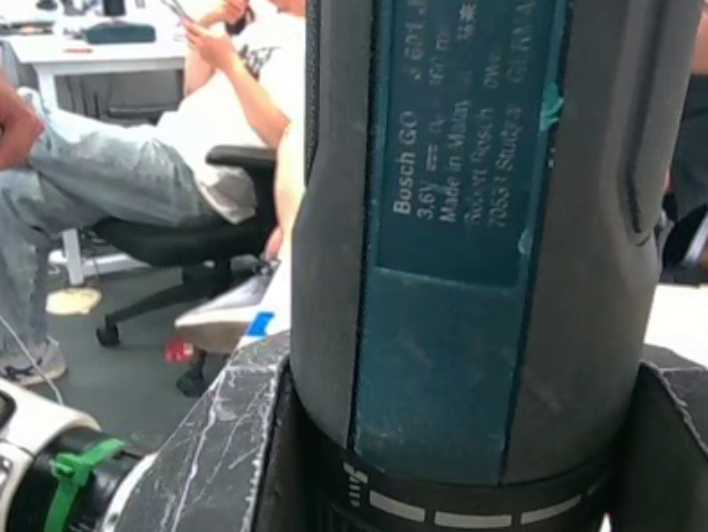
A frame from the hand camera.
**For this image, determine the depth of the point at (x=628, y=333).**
Somewhere near 2.6 inches.

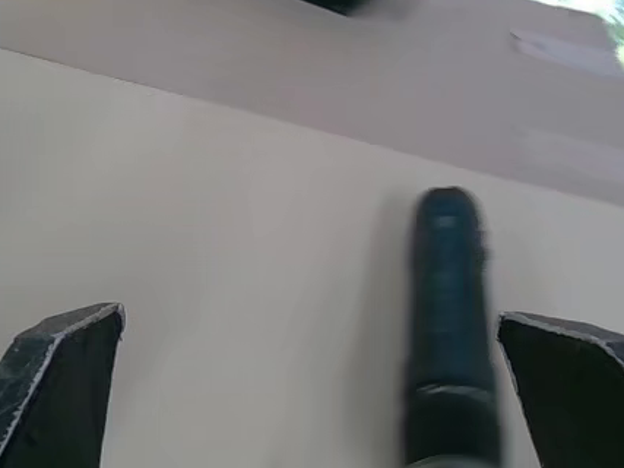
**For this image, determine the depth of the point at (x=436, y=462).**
Somewhere near 7.5 inches.

